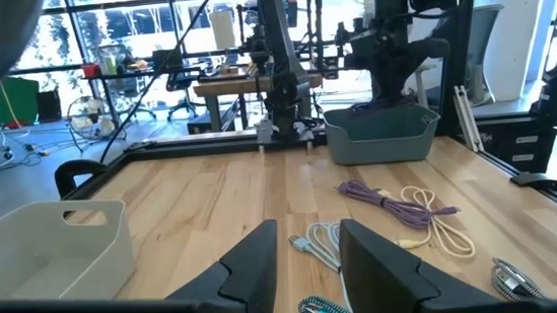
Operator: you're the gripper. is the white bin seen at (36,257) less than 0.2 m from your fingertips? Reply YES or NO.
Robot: NO
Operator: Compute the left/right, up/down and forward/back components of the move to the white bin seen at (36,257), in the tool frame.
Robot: left 0.306 m; down 0.168 m; forward 0.239 m
